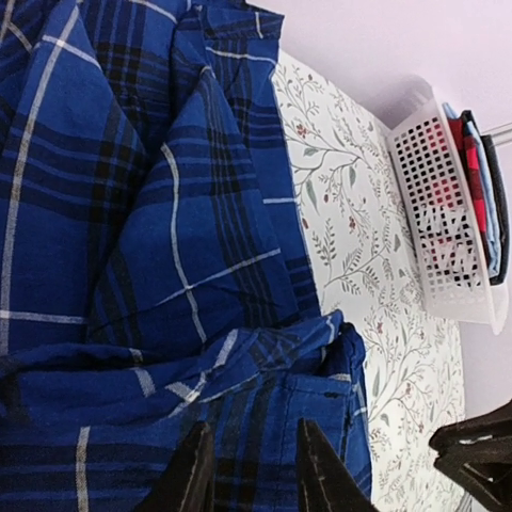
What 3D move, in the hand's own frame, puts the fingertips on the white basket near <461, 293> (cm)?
26.6 to the right, 14.2 down, 29.2 forward
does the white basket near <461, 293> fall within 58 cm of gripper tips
yep
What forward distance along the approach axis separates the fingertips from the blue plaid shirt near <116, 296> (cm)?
5.1
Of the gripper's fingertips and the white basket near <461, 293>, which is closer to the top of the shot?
the white basket near <461, 293>
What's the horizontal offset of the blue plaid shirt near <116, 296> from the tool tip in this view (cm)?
5.4 to the left
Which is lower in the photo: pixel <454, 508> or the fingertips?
pixel <454, 508>
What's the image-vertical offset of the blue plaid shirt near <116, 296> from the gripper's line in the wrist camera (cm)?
1.4 up
